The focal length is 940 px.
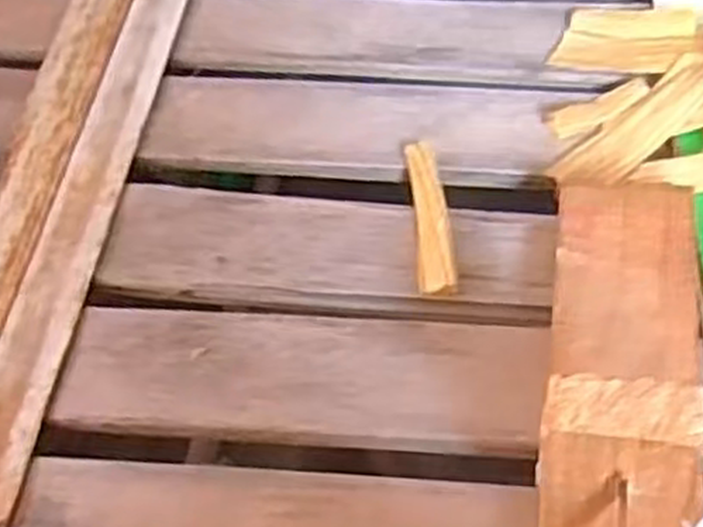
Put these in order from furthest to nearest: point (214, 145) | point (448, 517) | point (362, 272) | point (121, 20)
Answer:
1. point (121, 20)
2. point (214, 145)
3. point (362, 272)
4. point (448, 517)

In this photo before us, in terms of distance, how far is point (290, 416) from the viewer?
39.1 cm

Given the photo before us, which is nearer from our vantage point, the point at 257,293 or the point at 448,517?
the point at 448,517

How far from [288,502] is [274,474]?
0.01 meters

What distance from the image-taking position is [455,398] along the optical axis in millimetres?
384

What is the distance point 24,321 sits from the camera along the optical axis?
0.43 meters

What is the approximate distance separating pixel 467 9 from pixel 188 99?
162mm

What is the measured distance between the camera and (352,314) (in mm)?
418

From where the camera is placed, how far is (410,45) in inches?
20.21

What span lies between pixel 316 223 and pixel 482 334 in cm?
10.5

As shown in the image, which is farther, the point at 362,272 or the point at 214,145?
the point at 214,145

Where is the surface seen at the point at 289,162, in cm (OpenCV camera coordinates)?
(-3.0, -5.0, 47.7)

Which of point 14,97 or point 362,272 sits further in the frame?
point 14,97

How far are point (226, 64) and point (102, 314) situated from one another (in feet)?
0.54

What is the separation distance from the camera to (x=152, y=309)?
0.43 m

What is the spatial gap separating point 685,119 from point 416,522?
0.786 feet

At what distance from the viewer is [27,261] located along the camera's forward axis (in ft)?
1.49

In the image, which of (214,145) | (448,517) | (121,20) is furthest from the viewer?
(121,20)

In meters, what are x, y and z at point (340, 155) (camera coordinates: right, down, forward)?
(-0.005, -0.054, 0.476)

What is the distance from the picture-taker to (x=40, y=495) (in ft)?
1.27

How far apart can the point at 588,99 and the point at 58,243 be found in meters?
0.27

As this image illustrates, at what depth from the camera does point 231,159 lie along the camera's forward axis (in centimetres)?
48.1

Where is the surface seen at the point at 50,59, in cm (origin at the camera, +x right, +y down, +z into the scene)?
(-16.3, -11.0, 53.0)
